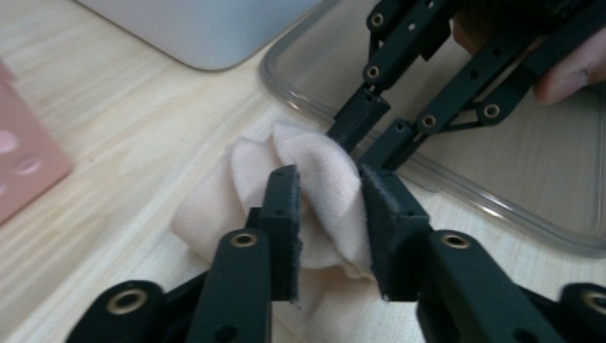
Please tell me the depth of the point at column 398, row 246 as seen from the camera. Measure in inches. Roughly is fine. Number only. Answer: 3
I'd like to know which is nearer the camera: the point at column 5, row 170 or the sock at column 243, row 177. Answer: sock at column 243, row 177
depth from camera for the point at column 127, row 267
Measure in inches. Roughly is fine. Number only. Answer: 5
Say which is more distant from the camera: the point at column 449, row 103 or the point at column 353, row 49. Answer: point at column 353, row 49
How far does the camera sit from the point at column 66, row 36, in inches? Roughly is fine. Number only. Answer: 8
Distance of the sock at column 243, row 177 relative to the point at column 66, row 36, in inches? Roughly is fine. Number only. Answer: 8
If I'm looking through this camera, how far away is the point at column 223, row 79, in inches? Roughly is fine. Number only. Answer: 8
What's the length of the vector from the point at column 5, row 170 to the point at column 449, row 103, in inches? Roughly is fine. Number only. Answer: 7
